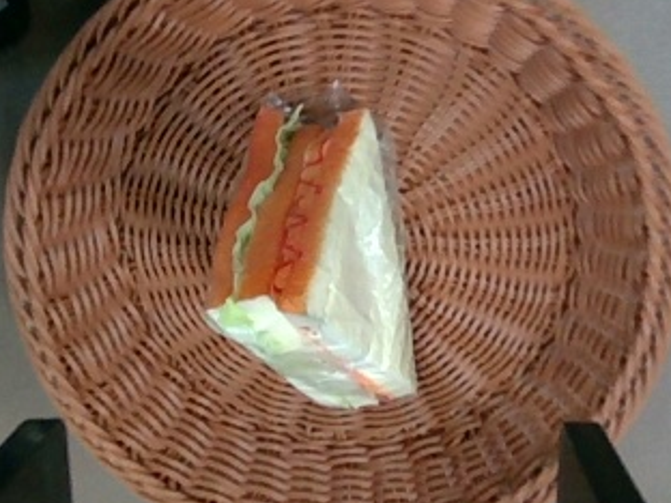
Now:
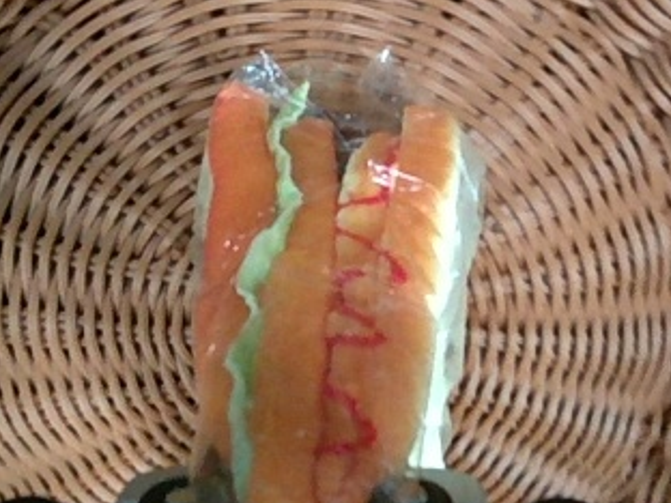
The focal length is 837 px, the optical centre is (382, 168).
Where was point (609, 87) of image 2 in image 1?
[504, 91]
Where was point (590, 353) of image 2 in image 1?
[510, 248]
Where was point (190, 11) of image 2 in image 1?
[264, 73]
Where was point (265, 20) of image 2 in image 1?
[304, 74]
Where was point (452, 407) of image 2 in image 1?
[432, 284]
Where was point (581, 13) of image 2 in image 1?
[482, 51]
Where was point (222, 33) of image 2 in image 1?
[282, 83]
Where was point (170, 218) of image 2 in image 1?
hidden
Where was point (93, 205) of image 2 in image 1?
[221, 184]
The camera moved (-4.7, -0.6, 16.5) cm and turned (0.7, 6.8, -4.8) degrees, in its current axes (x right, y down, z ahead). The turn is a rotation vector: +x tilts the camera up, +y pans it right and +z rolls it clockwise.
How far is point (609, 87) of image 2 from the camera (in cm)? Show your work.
Match in image 1: (504, 91)
Lens distortion: small
Without the rotation = (504, 91) rotated by (-0.7, -6.8, 4.8) degrees = (409, 108)
Parallax in x = 409 - 609 = -200 px
Pixels from centre = 409 - 382 = 27 px
Depth = (focal length * move right - pixels from centre * move ahead) / parallax = (837 * (-4.7) - 27 * 16.5) / (-200) = (-3933.9 - 445.5) / (-200) = -4379.4 / (-200) = 21.9 cm
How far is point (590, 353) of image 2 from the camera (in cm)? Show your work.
Match in image 1: (510, 248)
Lens distortion: small
Without the rotation = (510, 248) rotated by (-0.7, -6.8, 4.8) degrees = (402, 264)
Parallax in x = 402 - 590 = -188 px
Pixels from centre = 402 - 382 = 20 px
Depth = (focal length * move right - pixels from centre * move ahead) / parallax = (837 * (-4.7) - 20 * 16.5) / (-188) = (-3933.9 - 330) / (-188) = -4263.9 / (-188) = 22.7 cm
